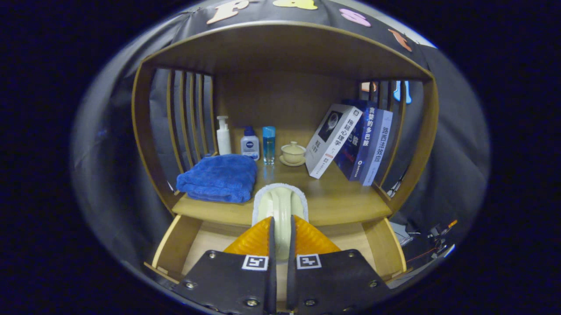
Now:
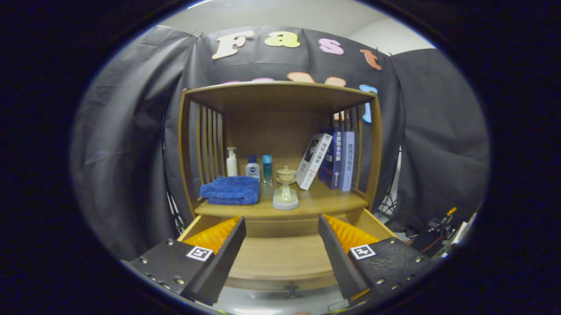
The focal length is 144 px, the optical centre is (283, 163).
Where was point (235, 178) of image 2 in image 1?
[224, 159]
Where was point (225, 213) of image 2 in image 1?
[208, 216]
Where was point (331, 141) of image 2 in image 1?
[360, 118]
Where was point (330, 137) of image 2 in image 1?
[360, 113]
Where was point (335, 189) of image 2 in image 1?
[354, 181]
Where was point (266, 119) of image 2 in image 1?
[271, 80]
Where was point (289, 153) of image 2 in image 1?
[299, 125]
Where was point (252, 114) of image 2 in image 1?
[253, 74]
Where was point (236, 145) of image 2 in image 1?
[229, 113]
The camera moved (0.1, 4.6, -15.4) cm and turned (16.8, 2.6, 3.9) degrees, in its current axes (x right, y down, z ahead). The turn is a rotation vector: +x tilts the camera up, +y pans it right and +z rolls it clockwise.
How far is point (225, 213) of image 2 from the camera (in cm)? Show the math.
Same point in image 1: (208, 216)
Lens distortion: too large to triangulate
Depth ≈ 34.7 cm
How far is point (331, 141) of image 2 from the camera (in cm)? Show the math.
Same point in image 1: (360, 118)
Lens distortion: too large to triangulate
Depth ≈ 52.9 cm
